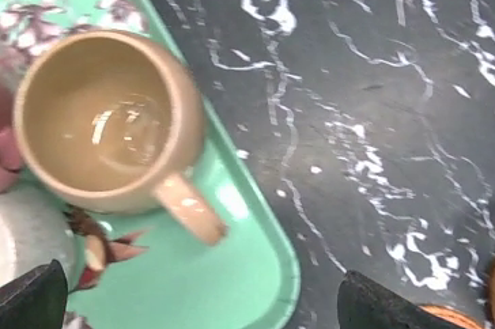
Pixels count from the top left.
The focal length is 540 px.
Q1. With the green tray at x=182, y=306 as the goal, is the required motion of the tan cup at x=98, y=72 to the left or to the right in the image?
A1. right

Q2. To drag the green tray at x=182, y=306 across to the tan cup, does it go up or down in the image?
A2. up

